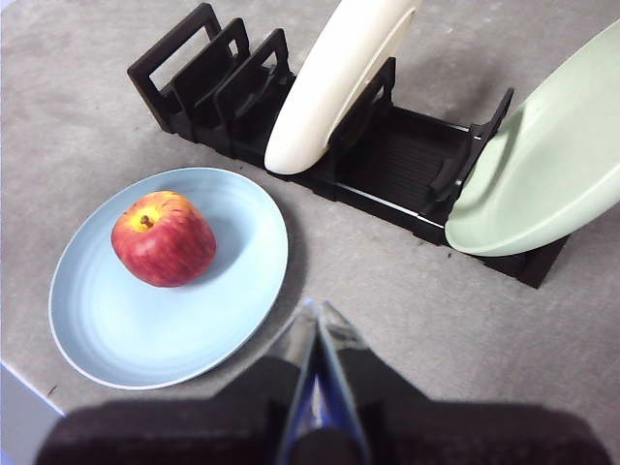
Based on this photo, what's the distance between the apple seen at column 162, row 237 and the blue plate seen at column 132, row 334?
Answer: Roughly 9.0 centimeters in a straight line.
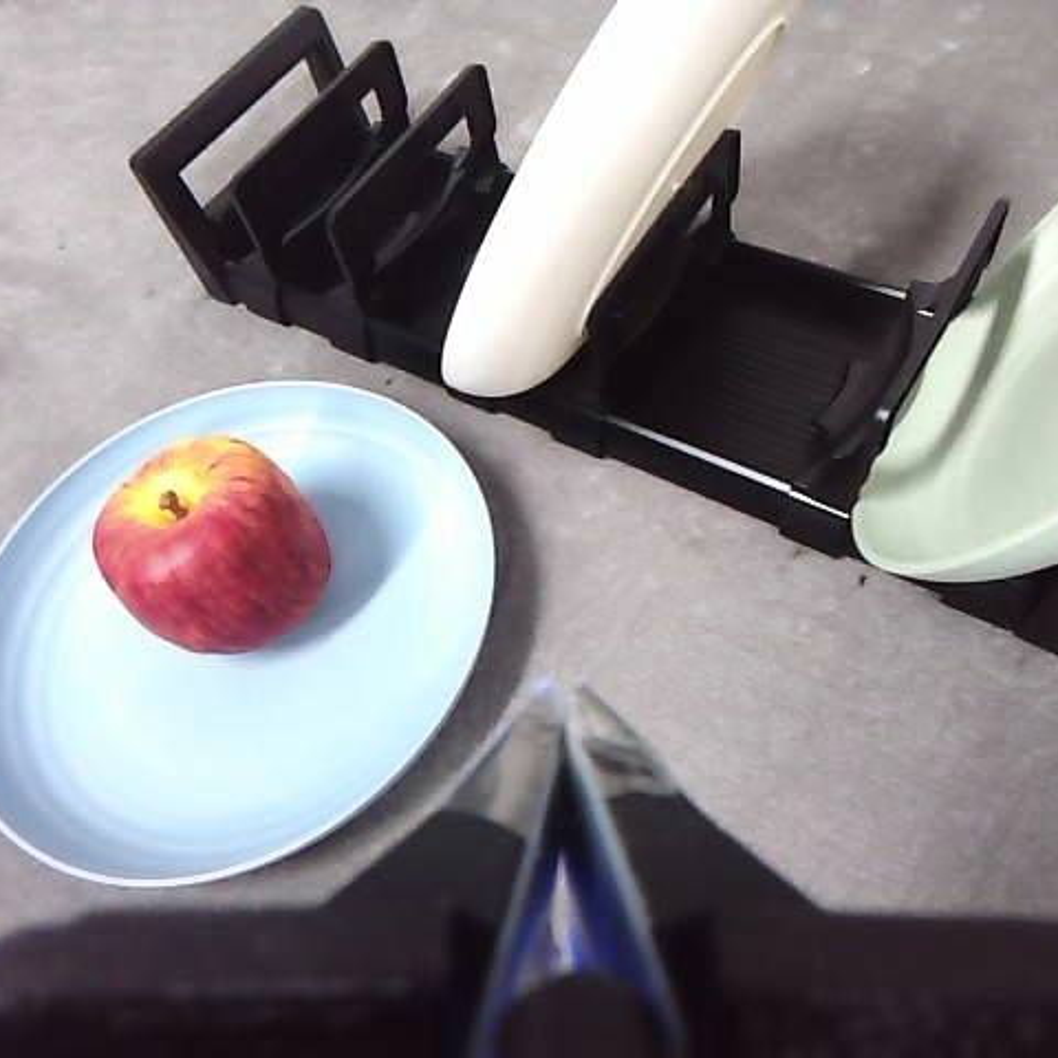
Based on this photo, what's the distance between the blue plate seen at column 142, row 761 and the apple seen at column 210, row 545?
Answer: Roughly 8.9 centimeters in a straight line.
